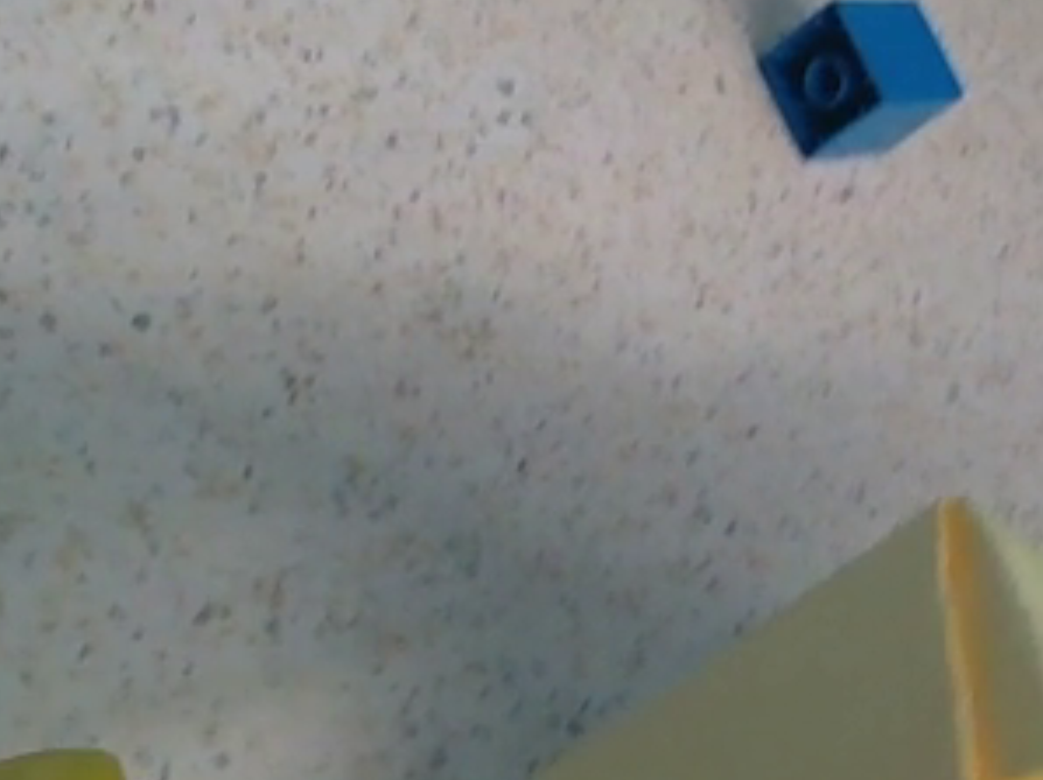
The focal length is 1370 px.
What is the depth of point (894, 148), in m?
0.389
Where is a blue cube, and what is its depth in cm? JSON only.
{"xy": [862, 75], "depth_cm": 35.4}
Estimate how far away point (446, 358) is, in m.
0.268
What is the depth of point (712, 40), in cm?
36.6
